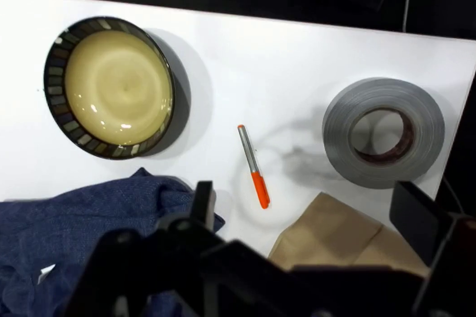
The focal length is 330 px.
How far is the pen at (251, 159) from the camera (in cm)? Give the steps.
Physical size ≈ 14.1 cm
Edge pixels: (241, 124), (267, 208)
Size in pixels = √((267 − 241)² + (208 − 124)²) = 88 px
Distance = focal length × physical size ÷ size in pixels = 330 × 14.1 ÷ 88 = 52.9 cm
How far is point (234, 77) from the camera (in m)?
0.494
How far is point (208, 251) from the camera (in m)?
0.095
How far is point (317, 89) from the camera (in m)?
0.480
